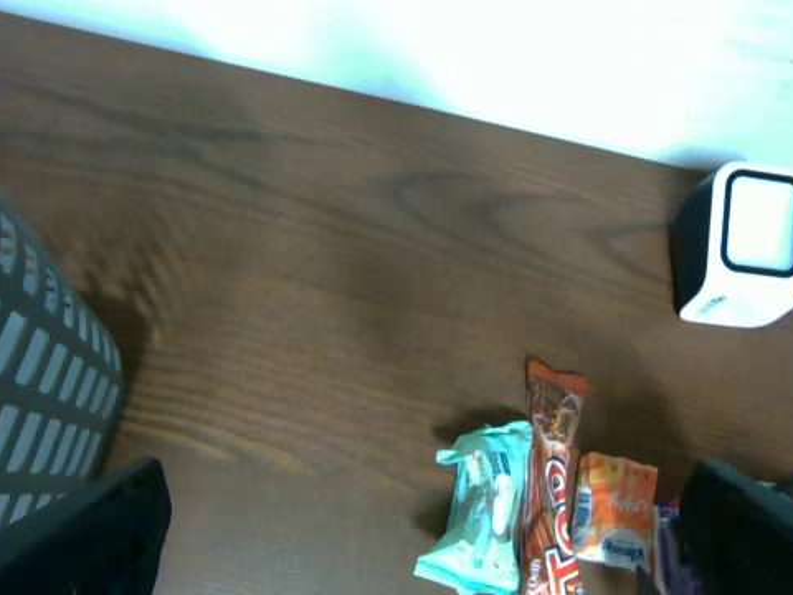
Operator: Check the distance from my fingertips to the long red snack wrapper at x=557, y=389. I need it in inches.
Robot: 14.2 in
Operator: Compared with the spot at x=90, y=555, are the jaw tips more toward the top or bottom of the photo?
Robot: Top
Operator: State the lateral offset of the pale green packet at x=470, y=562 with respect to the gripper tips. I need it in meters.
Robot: Right: 0.031 m
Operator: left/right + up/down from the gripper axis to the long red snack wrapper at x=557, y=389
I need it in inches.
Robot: Right: 4.3 in and down: 7.3 in
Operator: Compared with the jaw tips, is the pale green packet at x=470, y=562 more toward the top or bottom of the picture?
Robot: Bottom
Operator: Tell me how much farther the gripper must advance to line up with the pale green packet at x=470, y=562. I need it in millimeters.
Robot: 167 mm
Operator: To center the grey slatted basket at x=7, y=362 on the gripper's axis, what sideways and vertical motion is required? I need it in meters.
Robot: Left: 0.178 m and down: 0.053 m
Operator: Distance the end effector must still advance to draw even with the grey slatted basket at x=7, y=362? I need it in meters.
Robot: 0.121 m
